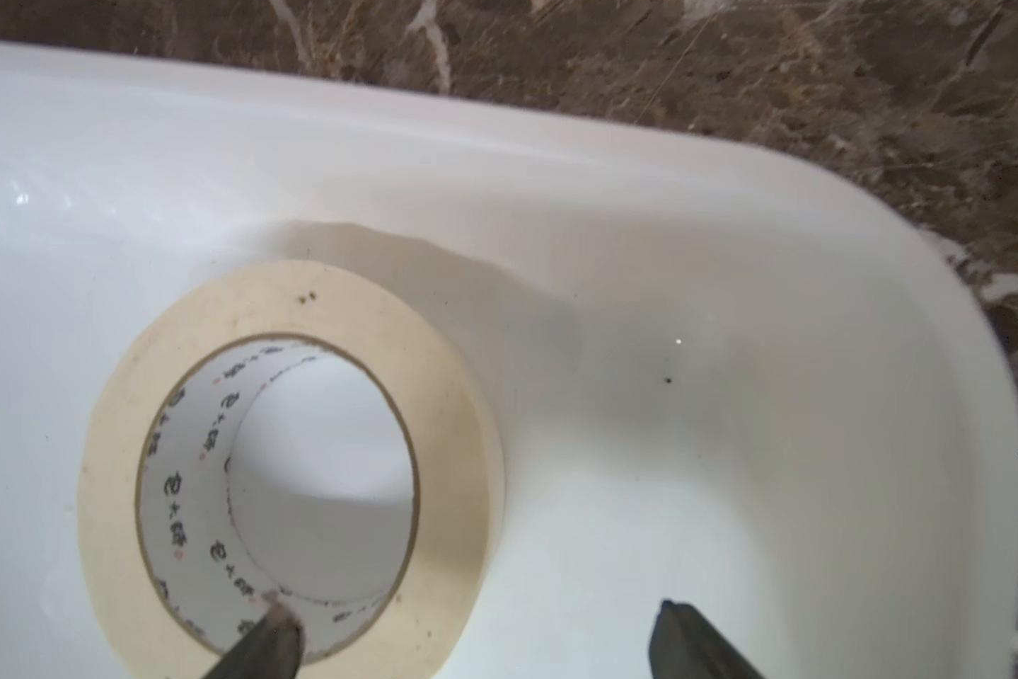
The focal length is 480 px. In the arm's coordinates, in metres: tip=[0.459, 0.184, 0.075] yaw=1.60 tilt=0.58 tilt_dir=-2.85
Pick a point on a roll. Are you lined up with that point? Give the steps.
Roll: pixel (177, 585)
Spot straight below the gripper: (512, 547)
Gap right in the picture ≈ -0.089 m
Gap up in the picture ≈ -0.004 m
Picture right, in the arm's axes = (cos(yaw), sin(yaw)) = (cos(1.60), sin(1.60)) = (-0.029, 1.000)
Picture up, in the arm's axes = (-sin(yaw), cos(yaw)) = (-1.000, -0.029)
Move = gap right × picture right + gap up × picture up = -0.089 × (-0.029, 1.000) + (-0.004) × (-1.000, -0.029) = (0.007, -0.089) m
New position = tip + move = (0.459, 0.184) + (0.007, -0.089) = (0.466, 0.095) m
Distance to move = √(0.007² + (-0.089)²) = 0.089 m
Lined up (within 0.02 m)? 0.089 ≥ 0.02, so no
